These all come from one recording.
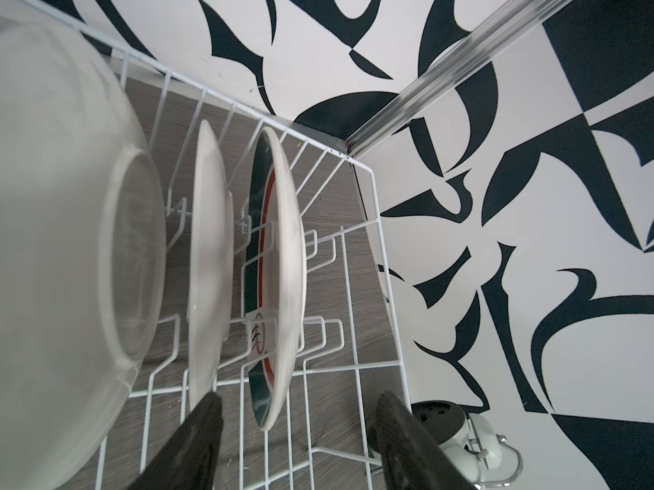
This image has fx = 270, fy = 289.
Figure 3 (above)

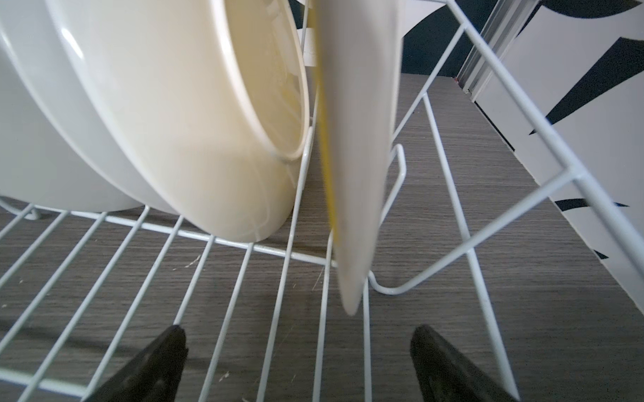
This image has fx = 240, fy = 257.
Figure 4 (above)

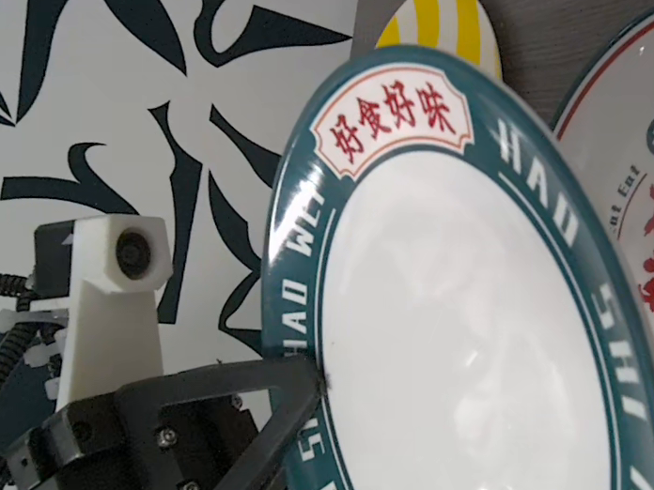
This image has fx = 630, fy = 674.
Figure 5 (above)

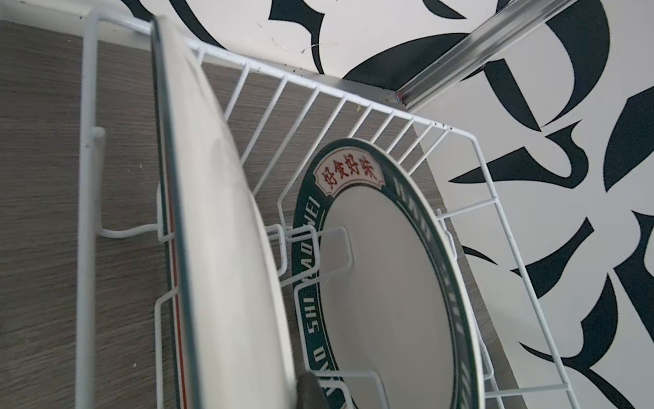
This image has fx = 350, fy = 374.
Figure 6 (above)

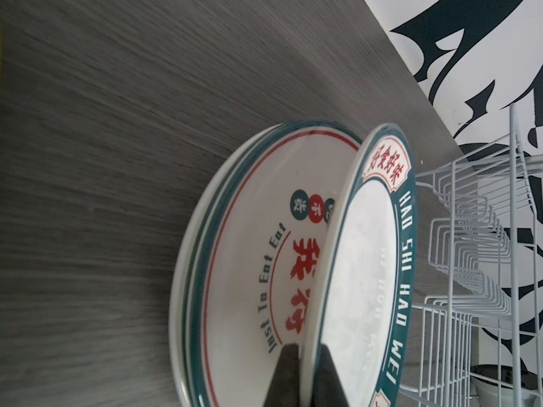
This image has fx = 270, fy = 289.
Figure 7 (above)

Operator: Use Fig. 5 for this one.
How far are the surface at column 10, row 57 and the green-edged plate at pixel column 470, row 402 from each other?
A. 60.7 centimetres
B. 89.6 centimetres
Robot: A
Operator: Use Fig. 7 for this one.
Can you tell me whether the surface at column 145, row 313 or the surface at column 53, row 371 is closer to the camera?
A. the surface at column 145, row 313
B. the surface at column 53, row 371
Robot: B
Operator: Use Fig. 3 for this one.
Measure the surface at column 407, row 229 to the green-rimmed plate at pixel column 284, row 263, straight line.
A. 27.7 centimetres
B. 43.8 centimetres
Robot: B
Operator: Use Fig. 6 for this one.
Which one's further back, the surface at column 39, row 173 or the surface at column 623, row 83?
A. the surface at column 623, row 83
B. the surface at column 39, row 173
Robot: A
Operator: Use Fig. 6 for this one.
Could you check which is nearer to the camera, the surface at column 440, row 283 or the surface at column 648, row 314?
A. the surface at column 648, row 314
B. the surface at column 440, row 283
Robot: B
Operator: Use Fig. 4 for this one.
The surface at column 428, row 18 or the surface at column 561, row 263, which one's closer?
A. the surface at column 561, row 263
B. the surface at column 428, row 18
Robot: A
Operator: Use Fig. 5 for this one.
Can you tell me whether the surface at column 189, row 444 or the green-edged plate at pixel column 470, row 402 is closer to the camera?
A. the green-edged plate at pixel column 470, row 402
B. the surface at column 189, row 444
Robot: A
